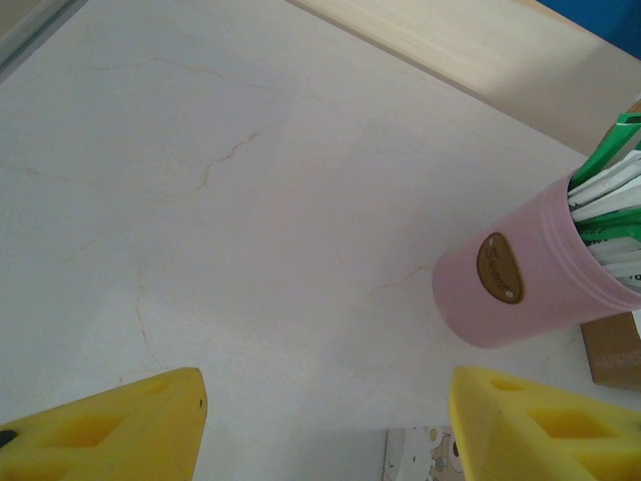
Query: Which way should the pink cup slide to get closer to the centre of the photo, left or right?
Result: left
Query: If a tag for the gripper must sit beside it facing away from the pink cup, should it go on the gripper's left or right side?
Result: left
